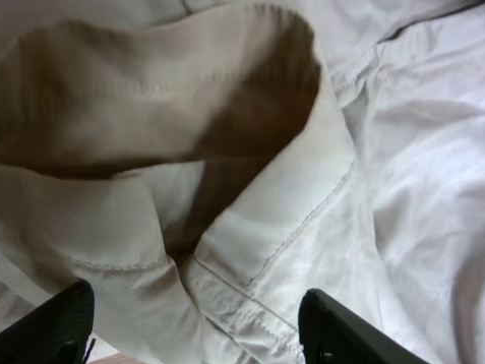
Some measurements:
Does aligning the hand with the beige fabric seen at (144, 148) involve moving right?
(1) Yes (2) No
(2) No
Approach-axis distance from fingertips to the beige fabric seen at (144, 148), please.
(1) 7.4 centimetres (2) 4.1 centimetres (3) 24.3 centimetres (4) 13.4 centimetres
(1) 7.4 centimetres
